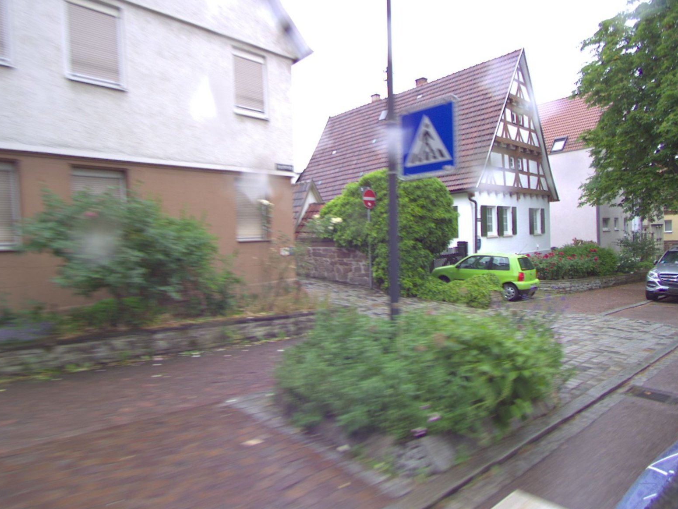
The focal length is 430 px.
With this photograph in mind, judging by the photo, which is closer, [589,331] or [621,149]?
[589,331]

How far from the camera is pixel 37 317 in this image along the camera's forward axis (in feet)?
20.0

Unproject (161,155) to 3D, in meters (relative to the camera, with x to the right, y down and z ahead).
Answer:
(-3.28, -1.76, 7.83)

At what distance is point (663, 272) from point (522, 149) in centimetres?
865

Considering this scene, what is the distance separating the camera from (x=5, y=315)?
5.97m

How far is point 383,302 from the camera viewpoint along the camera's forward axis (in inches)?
459

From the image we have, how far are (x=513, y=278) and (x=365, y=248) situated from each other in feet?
15.5

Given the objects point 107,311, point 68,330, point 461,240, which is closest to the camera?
point 68,330

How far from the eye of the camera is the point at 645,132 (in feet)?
62.6

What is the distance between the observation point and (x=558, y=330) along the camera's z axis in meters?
8.83

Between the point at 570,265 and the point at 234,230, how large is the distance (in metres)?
15.3

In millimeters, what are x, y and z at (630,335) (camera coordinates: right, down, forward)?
(5430, 1444, 8479)

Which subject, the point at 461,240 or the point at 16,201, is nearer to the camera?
the point at 16,201

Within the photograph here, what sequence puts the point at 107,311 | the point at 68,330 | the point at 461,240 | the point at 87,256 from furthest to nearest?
the point at 461,240 → the point at 107,311 → the point at 68,330 → the point at 87,256

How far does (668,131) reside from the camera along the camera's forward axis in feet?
58.3

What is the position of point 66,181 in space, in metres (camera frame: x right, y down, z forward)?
(-4.37, -1.13, 6.71)

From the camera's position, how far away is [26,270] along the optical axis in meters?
6.31

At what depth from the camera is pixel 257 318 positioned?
7025 mm

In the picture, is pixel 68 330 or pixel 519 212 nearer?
pixel 68 330

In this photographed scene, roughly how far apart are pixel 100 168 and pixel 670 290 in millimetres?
16369

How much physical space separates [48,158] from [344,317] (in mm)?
5680

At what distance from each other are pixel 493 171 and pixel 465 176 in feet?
5.54

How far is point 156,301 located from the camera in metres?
6.60
